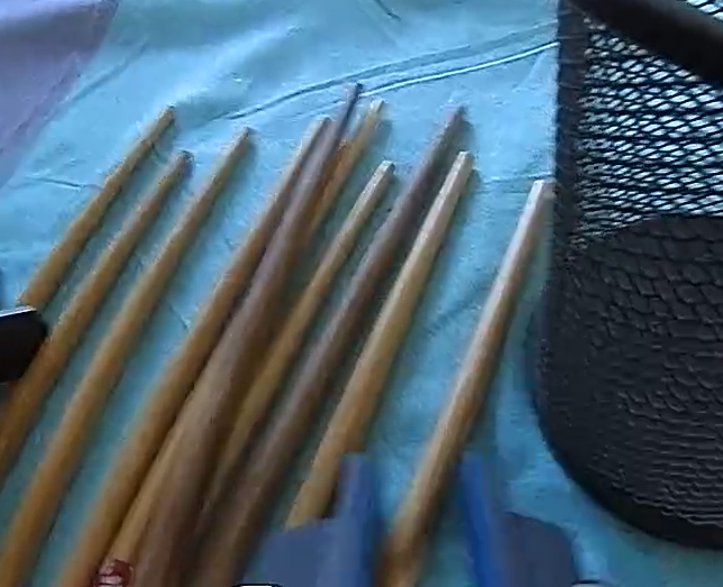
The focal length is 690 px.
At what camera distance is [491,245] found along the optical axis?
0.526 ft

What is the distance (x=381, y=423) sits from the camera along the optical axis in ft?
0.45

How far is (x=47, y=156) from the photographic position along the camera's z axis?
213 mm

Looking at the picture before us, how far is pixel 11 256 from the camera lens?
0.18m

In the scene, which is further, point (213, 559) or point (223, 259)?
point (223, 259)

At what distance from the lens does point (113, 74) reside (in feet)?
0.79

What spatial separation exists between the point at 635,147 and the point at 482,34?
0.16 meters

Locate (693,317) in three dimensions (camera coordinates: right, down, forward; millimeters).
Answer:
(40, 3, 77)

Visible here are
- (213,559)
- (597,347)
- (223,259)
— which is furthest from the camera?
(223,259)

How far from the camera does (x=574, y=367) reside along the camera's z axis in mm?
108

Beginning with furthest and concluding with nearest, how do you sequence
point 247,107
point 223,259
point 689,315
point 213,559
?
point 247,107
point 223,259
point 213,559
point 689,315

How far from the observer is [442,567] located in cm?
11.6

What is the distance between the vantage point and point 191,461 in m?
0.13

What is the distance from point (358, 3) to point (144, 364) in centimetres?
15.2

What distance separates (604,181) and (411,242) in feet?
0.29

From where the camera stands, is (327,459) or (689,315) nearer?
(689,315)

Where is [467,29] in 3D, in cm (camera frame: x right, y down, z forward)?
(3.4, -8.8, 21.7)

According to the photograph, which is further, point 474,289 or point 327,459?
point 474,289

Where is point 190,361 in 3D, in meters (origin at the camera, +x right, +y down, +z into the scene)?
(-0.037, 0.015, 0.147)

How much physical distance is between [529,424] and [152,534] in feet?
0.25

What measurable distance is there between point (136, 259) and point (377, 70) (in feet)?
0.32

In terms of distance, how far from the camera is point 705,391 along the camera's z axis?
0.08 m

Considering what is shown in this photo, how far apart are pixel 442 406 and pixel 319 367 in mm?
27
